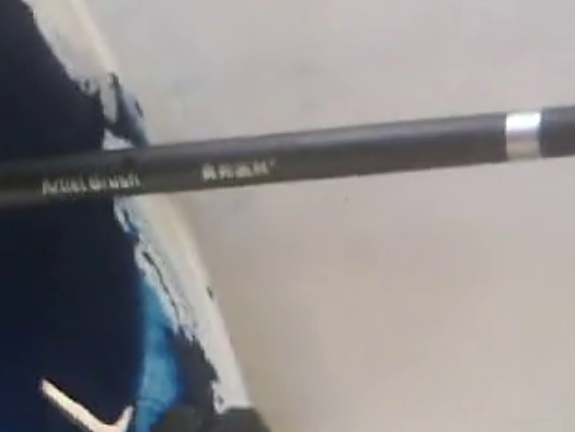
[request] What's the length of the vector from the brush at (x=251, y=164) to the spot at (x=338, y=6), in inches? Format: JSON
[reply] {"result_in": 1.8}
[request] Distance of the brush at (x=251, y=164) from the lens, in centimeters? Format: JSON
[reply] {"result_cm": 19.9}
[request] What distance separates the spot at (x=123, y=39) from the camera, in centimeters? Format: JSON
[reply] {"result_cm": 22.9}
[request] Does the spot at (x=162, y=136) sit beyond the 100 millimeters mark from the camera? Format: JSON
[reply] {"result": true}
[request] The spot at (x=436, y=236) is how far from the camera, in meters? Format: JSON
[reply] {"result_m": 0.219}
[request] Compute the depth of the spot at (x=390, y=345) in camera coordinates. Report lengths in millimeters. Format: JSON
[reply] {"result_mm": 226}
